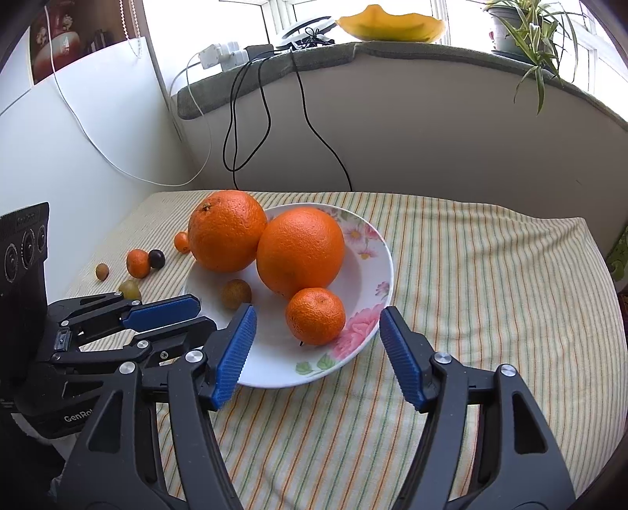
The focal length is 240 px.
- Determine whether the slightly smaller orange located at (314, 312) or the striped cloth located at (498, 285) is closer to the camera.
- the slightly smaller orange
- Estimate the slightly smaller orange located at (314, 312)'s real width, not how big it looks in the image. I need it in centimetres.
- 3.7 cm
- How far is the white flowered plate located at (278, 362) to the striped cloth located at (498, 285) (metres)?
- 0.195 m
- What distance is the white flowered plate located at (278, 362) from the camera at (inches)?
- 5.8 in
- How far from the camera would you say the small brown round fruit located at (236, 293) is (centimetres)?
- 19.6 cm
